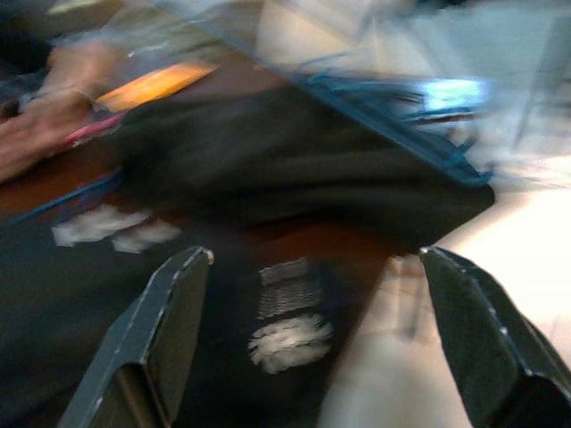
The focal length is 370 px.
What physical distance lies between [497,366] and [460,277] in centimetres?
2.2

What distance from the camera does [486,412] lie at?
0.07 m

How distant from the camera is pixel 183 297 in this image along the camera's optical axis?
85mm

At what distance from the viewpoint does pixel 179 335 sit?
0.265 feet

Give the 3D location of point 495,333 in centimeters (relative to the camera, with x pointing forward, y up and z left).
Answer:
(6.9, -2.3, -4.0)

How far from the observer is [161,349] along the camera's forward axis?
7.1 cm

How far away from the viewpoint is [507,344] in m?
0.07

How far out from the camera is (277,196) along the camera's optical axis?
30.5cm

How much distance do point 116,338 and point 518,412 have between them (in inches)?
2.97

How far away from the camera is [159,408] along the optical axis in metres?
0.07

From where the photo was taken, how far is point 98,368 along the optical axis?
6.3 cm

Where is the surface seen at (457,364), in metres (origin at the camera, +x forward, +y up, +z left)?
(0.085, -0.036, -0.040)

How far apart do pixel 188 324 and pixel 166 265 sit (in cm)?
1.5

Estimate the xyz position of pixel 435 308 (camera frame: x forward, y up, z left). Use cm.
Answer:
(10.1, -2.6, -4.1)

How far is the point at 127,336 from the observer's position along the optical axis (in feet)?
0.23
